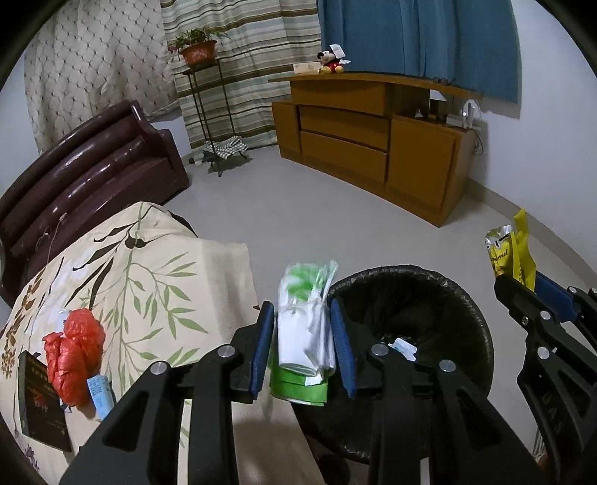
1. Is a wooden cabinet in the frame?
yes
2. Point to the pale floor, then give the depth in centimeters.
(299, 209), 124 cm
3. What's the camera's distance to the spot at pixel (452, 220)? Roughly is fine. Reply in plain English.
Looks like 105 cm.
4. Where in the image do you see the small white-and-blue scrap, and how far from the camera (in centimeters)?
(403, 345), 33 cm
